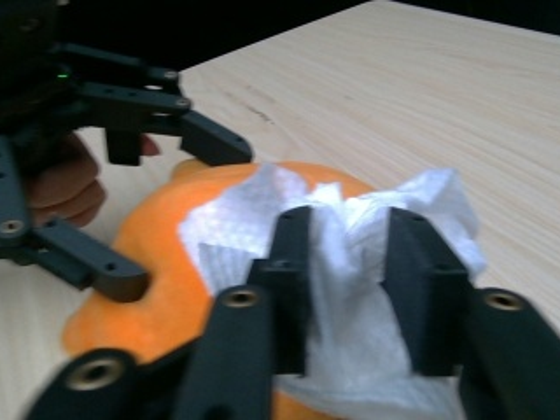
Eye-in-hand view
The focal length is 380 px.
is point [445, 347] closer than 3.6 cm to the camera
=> No.
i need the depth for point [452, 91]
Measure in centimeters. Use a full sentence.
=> Point [452, 91] is at a depth of 35.6 cm.
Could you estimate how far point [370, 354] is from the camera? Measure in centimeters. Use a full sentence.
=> The distance from the camera to point [370, 354] is 8.2 cm.
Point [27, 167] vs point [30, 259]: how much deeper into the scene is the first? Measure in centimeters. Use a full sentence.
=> The camera's distance to point [27, 167] is greater than its distance to point [30, 259] by 3.8 cm.
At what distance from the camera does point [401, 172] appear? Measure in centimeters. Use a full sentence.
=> The z-distance from the camera to point [401, 172] is 28.3 cm.
